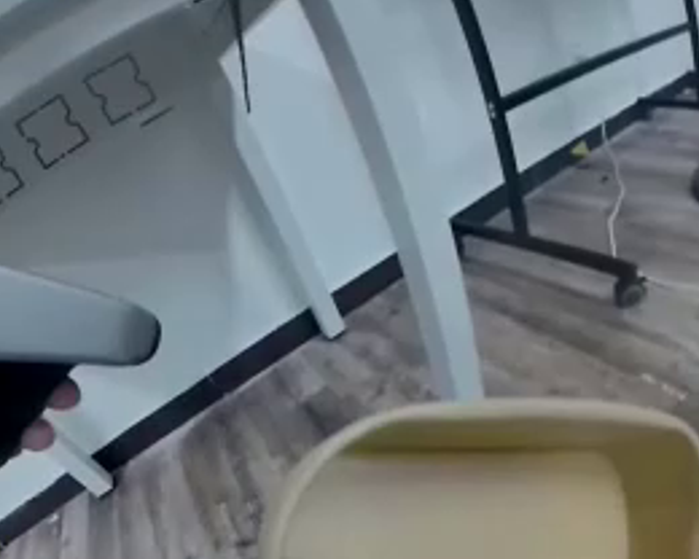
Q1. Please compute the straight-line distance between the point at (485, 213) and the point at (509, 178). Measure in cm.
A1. 40.5cm.

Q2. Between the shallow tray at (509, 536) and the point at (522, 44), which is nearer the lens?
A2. The shallow tray at (509, 536).

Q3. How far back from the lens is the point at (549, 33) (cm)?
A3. 128.3cm.

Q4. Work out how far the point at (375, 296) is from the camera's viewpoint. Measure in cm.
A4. 117.3cm.

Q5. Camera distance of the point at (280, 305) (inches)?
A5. 40.9in.

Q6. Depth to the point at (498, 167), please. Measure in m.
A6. 1.299m.

